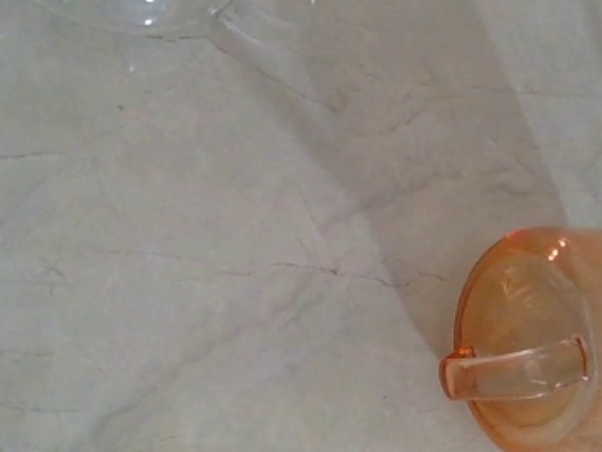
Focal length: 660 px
<question>Let me know the depth of the spot at pixel <250, 342>.
a) 15 centimetres
b) 9 centimetres
c) 38 centimetres
d) 24 centimetres</question>
<answer>d</answer>
<question>Find the depth of the spot at pixel <74, 44>.
a) 23 centimetres
b) 11 centimetres</question>
<answer>a</answer>
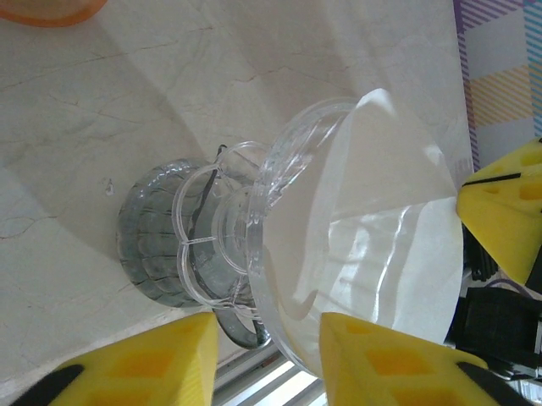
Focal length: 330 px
<question>Let me know the depth of the spot at pixel <443, 76>.
a) 52 centimetres
b) 185 centimetres
c) 99 centimetres
d) 348 centimetres</question>
<answer>a</answer>
<question>Find the depth of the spot at pixel <71, 297>.
a) 12 centimetres
b) 22 centimetres</question>
<answer>b</answer>
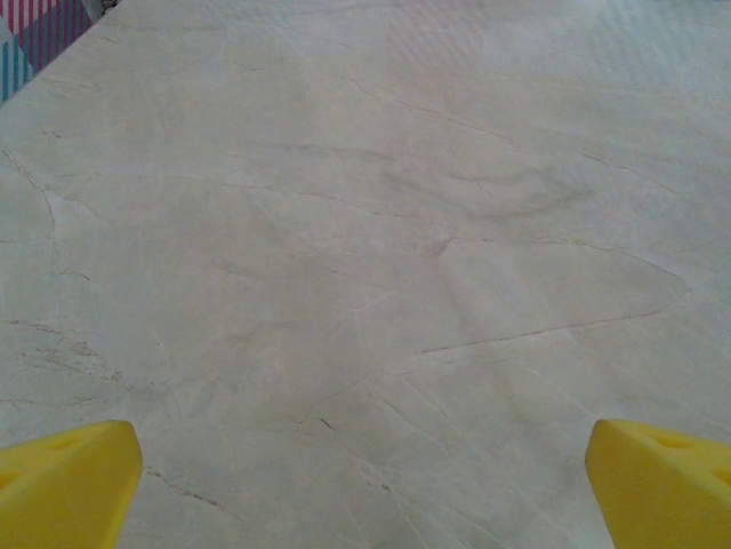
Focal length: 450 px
<question>Let me know the depth of the spot at pixel <21, 380>.
a) 8 centimetres
b) 16 centimetres</question>
<answer>b</answer>
<question>Find the depth of the spot at pixel <227, 98>.
a) 26 centimetres
b) 47 centimetres</question>
<answer>a</answer>
